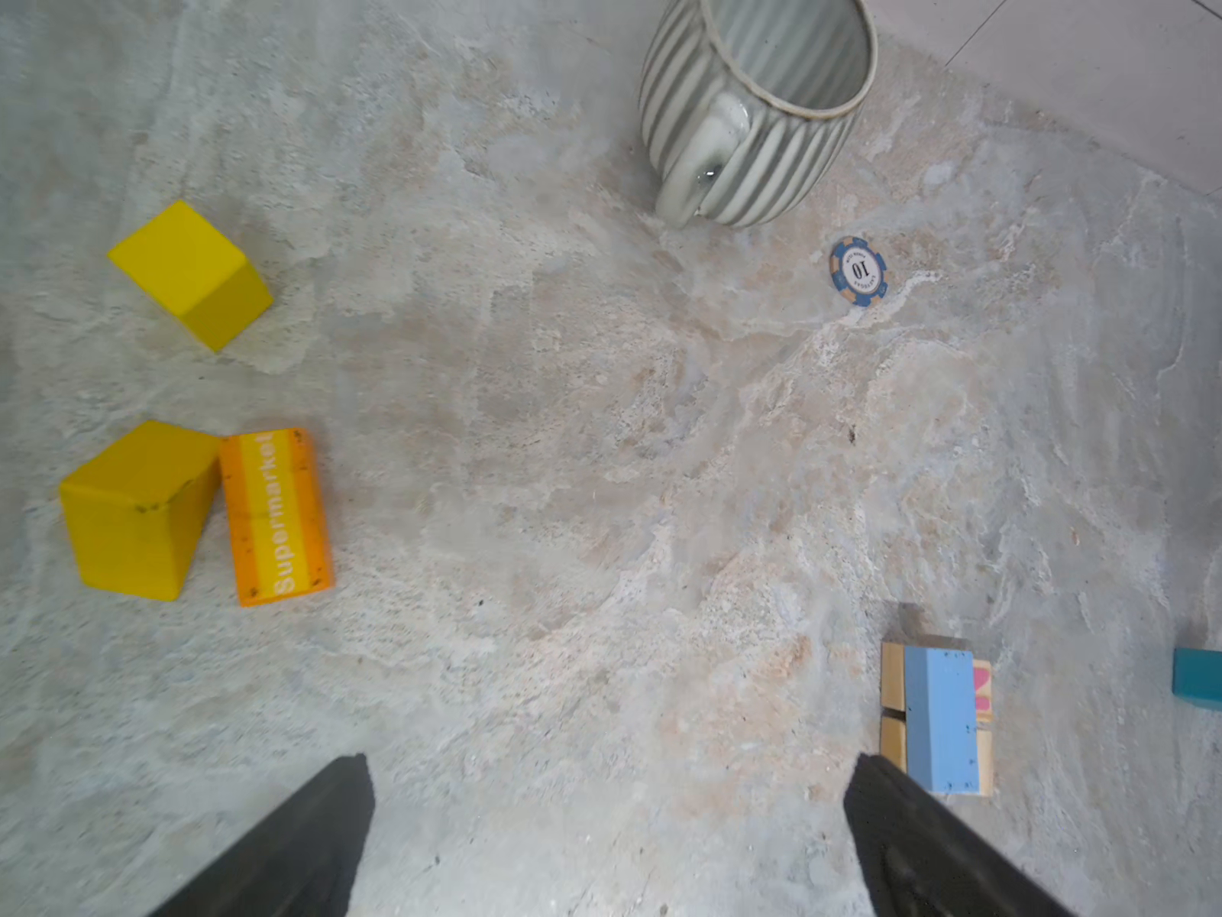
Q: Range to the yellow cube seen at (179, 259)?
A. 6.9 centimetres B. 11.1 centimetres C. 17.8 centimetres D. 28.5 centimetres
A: C. 17.8 centimetres
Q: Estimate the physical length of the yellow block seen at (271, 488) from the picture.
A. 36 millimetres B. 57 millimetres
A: B. 57 millimetres
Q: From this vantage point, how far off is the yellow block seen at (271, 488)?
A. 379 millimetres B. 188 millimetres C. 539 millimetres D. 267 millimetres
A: B. 188 millimetres
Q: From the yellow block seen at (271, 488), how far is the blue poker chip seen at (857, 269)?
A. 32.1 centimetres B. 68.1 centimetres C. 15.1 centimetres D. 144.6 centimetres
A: A. 32.1 centimetres
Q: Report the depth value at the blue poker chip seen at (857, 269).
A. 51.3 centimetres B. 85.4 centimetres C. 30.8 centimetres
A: C. 30.8 centimetres
